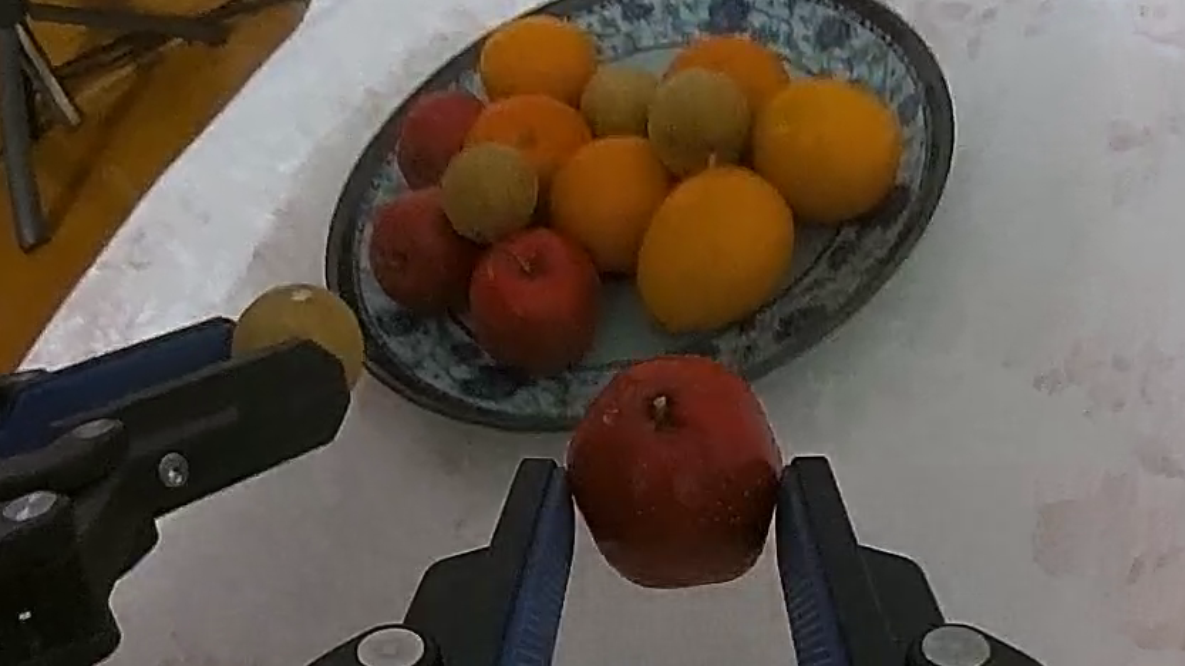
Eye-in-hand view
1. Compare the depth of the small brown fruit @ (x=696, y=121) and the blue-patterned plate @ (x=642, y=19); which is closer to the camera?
The small brown fruit.
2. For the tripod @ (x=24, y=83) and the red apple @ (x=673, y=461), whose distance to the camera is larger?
The tripod.
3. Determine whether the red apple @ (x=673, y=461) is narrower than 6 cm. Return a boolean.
True
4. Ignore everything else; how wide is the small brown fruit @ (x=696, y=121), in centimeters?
About 2.5 cm.
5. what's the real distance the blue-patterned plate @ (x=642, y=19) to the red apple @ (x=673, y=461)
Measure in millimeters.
About 209 mm.
